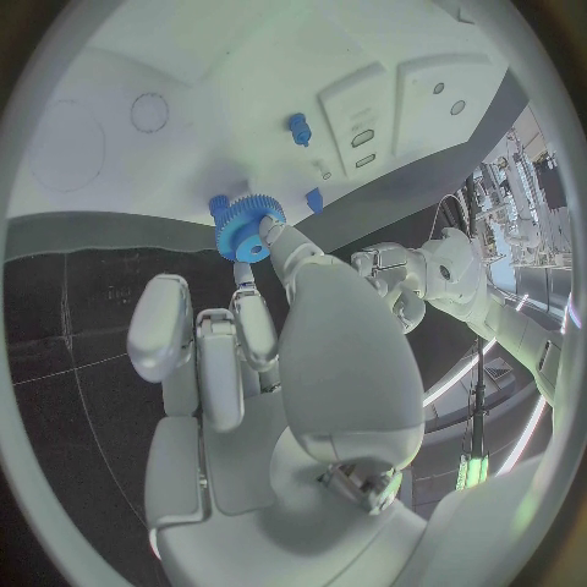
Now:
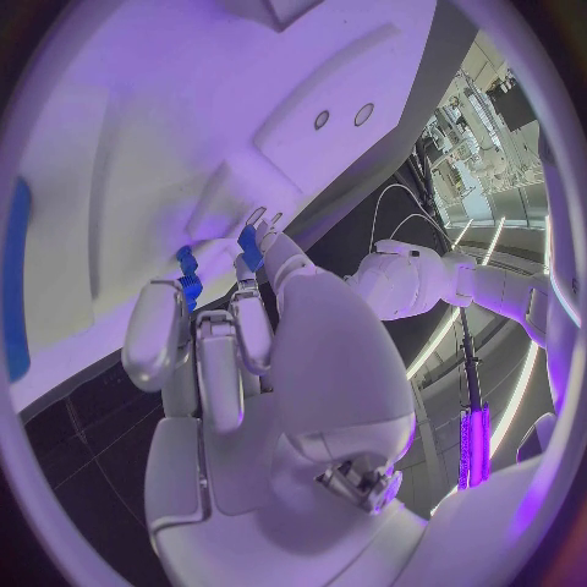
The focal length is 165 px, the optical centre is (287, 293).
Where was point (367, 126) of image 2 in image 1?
[454, 121]
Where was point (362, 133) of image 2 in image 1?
[448, 127]
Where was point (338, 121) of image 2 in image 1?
[443, 99]
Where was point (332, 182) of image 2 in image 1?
[407, 165]
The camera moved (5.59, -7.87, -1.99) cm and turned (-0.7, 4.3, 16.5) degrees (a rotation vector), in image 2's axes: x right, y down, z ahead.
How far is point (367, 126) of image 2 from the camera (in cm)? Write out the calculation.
Same point in image 1: (454, 121)
Lens distortion: too large to triangulate
Depth by eye: about 12.4 cm
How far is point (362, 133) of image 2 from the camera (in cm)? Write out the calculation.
Same point in image 1: (448, 127)
Lens distortion: too large to triangulate
Depth by eye: about 13.3 cm
